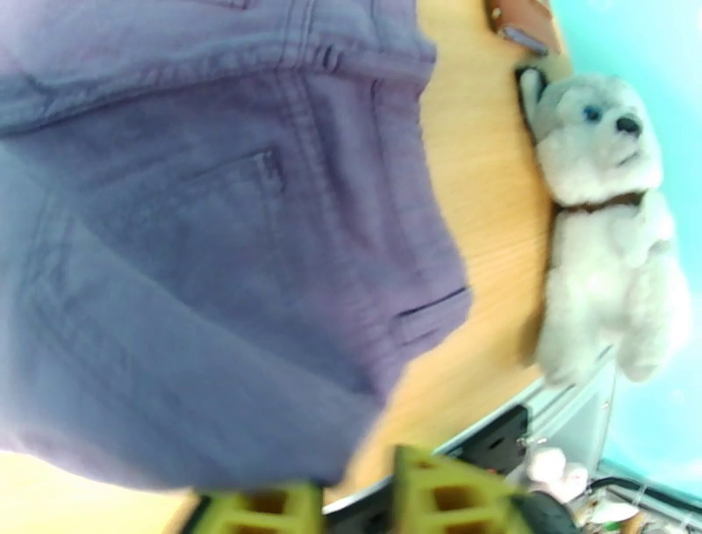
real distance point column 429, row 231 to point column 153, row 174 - 135 millimetres
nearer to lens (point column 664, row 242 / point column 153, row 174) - Point column 153, row 174
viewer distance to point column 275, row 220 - 152 millimetres
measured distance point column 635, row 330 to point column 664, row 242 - 63 millimetres
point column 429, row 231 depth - 188 millimetres
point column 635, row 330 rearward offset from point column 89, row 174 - 80 millimetres
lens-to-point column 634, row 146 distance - 160 millimetres
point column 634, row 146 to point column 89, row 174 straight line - 279 millimetres
